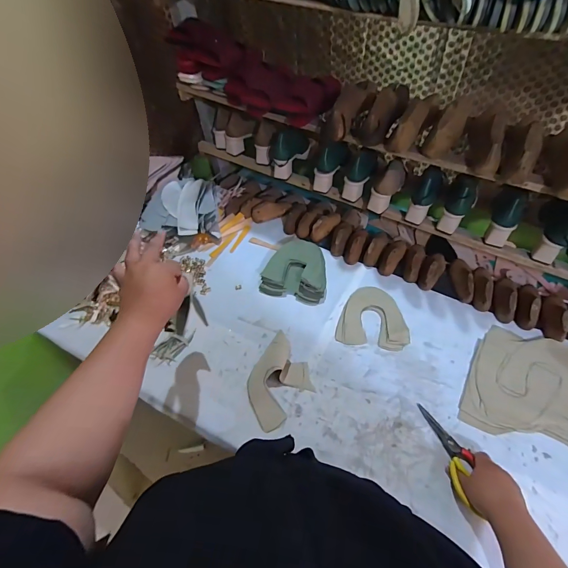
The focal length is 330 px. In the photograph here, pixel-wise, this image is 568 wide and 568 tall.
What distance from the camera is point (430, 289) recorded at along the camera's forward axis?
34.38 inches

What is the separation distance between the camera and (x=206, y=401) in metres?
0.72

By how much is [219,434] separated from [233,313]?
0.983ft

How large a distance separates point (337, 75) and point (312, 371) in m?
0.94

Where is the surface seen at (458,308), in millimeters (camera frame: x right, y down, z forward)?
(452, 64, 834)

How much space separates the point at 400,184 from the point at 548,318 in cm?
48.8

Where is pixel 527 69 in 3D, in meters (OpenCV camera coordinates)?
(0.610, -0.536, 0.786)

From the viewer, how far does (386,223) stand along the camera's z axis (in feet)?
4.02

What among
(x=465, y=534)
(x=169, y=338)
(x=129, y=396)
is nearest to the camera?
(x=129, y=396)

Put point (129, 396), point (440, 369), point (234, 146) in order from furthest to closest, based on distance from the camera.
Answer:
point (234, 146)
point (440, 369)
point (129, 396)

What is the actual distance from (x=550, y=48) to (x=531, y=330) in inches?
26.22

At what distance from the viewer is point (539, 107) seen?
821 millimetres

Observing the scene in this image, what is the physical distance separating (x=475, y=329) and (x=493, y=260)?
449 mm

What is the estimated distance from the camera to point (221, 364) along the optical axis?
2.563 feet

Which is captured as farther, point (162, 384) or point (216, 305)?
point (216, 305)

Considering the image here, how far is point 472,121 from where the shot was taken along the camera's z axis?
75.9 centimetres

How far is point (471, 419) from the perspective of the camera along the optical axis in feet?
2.18

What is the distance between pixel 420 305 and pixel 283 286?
36.2cm

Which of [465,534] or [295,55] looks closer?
[465,534]

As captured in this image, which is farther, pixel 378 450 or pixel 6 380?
pixel 6 380

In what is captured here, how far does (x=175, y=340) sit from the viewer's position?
812 mm

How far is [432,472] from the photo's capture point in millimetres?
615

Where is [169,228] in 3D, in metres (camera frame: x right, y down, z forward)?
(-0.342, -0.166, 0.993)
